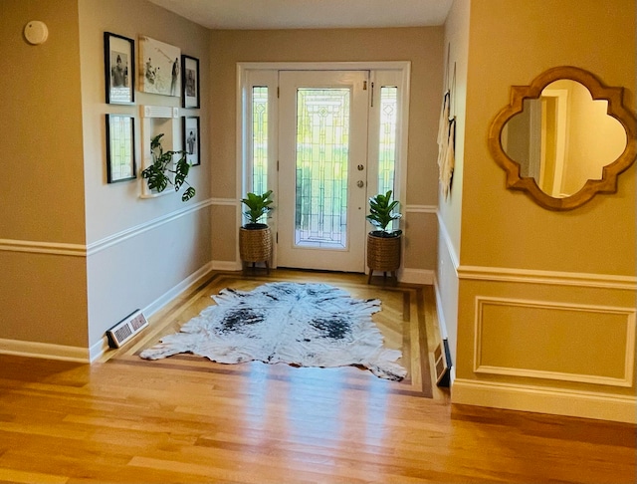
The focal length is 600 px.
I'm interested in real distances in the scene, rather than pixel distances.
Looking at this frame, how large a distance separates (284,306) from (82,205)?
1.84 m

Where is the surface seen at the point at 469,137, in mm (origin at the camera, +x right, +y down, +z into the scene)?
(764, -527, 3059)

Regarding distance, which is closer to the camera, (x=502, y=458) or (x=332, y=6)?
(x=502, y=458)

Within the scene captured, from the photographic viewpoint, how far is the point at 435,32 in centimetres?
526

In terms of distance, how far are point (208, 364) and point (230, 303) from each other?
4.04 feet

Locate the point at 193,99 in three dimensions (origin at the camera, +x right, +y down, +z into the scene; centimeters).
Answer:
(-108, -124, 523)

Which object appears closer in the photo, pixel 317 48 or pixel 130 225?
pixel 130 225

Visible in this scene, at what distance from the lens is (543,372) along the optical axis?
10.3 ft

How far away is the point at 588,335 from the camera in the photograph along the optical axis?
3064mm

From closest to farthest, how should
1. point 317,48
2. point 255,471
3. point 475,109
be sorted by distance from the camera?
point 255,471 → point 475,109 → point 317,48

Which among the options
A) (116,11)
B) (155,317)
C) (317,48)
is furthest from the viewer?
(317,48)

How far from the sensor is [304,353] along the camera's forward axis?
12.7 feet

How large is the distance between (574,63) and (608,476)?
189cm

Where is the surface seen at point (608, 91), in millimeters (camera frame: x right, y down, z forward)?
(1375, -715, 2861)

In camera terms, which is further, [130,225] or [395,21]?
[395,21]

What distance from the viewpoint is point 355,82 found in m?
5.56

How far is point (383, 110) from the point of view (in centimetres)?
559

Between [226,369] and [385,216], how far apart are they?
2383 millimetres

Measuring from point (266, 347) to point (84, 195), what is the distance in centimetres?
147

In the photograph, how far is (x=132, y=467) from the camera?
2.57 metres

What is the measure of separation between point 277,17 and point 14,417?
352cm

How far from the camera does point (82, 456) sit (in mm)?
2648

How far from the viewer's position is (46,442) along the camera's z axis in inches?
109
